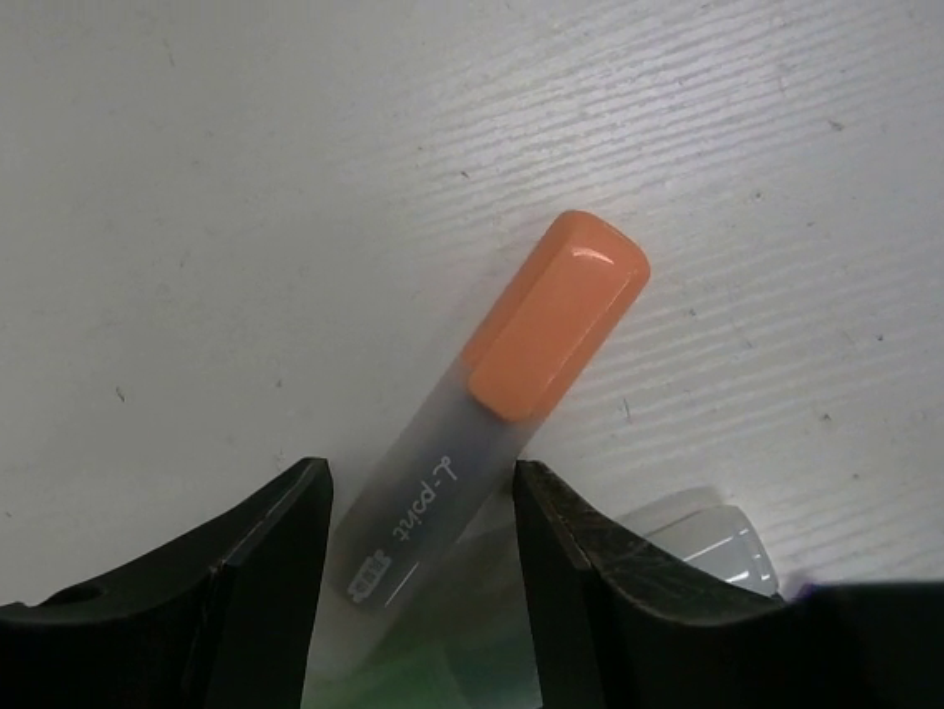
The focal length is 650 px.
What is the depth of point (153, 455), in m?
0.16
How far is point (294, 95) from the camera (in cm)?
14.6
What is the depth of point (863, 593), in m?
0.03
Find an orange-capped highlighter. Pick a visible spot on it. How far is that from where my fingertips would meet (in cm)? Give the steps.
Where the fingertips would meet: at (418, 475), depth ≈ 14.9 cm
Orange-capped highlighter: at (584, 271), depth ≈ 13.2 cm
Forward = object depth − fingertip depth = 13.2 − 14.9 = -1.7 cm
Right of the fingertips ≈ 3.4 cm
Down from the fingertips ≈ -4.3 cm
Total distance = √(forward² + right² + down²) = √((-1.7)² + 3.4² + (-4.3)²) = 5.7 cm
